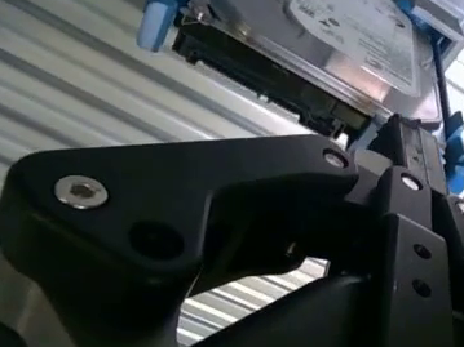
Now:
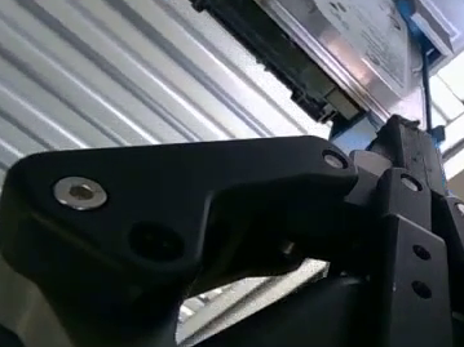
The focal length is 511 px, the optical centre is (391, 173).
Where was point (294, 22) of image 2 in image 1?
[283, 51]
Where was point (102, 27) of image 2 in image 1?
[139, 96]
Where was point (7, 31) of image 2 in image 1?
[62, 120]
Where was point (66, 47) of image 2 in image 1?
[114, 121]
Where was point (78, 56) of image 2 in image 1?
[125, 127]
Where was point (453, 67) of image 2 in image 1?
out of view
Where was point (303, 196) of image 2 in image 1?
on the gripper
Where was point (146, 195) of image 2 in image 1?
on the gripper
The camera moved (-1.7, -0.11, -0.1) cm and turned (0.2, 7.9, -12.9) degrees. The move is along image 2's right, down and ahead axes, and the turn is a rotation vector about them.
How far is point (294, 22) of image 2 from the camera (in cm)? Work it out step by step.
Same point in image 1: (283, 51)
Lens distortion: small
Without the rotation = (283, 51) rotated by (-0.2, -7.9, 12.9) degrees = (239, 19)
Disparity in x = 239 - 294 = -55 px
Pixels from centre = 239 - 391 = -152 px
Depth = (focal length · move right - pixels from centre · move ahead) / disparity = (511 · (-1.7) - (-152) · (-0.1)) / (-55) = (-868.7 - 15.2) / (-55) = -883.9 / (-55) = 16.1 cm
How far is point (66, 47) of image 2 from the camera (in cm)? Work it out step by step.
Same point in image 1: (114, 121)
Lens distortion: small
Without the rotation = (114, 121) rotated by (-0.2, -7.9, 12.9) degrees = (37, 44)
Disparity in x = 37 - 66 = -29 px
Pixels from centre = 37 - 391 = -354 px
Depth = (focal length · move right - pixels from centre · move ahead) / disparity = (511 · (-1.7) - (-354) · (-0.1)) / (-29) = (-868.7 - 35.4) / (-29) = -904.1 / (-29) = 31.2 cm
